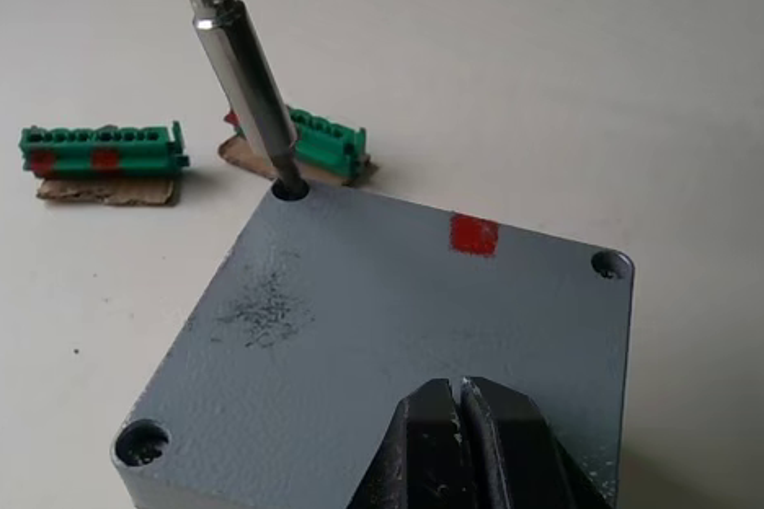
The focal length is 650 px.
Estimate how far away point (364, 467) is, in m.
0.10
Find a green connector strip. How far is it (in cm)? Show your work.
Location: (108, 152)
Edges: (23, 153), (183, 148)
Apparent size = √((183 − 23)² + (153 − 148)²) = 160 px
True size ≈ 4.7 cm
Depth = focal length × true size / apparent size = 650 × 4.7 / 160 = 19.1 cm
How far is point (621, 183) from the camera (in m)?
0.23
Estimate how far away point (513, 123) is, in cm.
24.7
